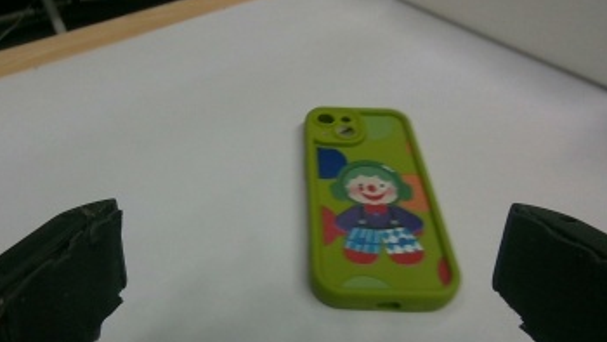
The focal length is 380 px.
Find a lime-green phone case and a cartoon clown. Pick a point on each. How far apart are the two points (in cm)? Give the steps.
Lime-green phone case: at (382, 257), depth ~ 19.5 cm
Cartoon clown: at (377, 226), depth ~ 20.8 cm
Difference across the image ~ 1.5 cm
Depth difference = 20.8 - 19.5 = 1.3 cm
Total distance = sqrt(difference across the image**2 + depth difference**2) = sqrt(1.5**2 + 1.3**2) = 2.0 cm
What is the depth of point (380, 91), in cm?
31.1
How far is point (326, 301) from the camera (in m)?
0.188
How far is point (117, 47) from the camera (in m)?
0.357
